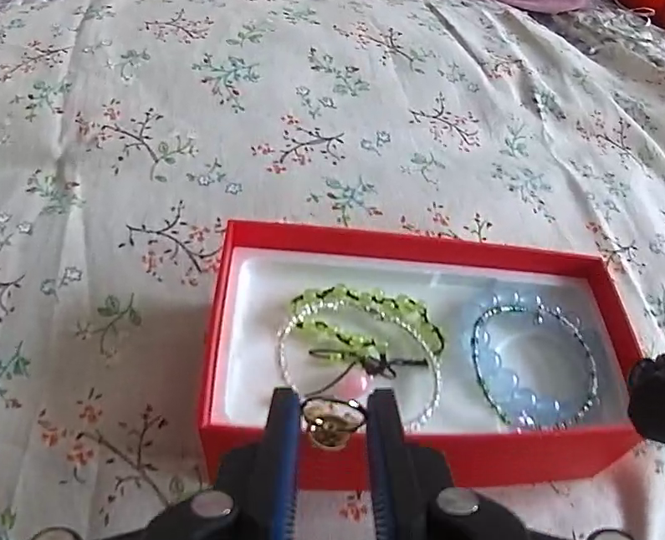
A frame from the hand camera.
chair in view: No
the bedspread located at column 18, row 254 distance from lens: 23.5 centimetres
distance pixel column 145, row 174 to the red box located at column 506, row 460: 24.0 centimetres
